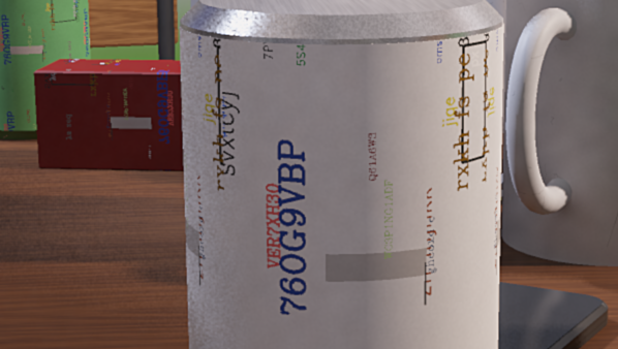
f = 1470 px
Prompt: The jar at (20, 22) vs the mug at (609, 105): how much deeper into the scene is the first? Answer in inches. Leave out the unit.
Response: 9.1

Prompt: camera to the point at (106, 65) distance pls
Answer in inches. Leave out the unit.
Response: 27.9

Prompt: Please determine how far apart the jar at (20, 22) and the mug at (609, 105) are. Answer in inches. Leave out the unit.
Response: 13.7

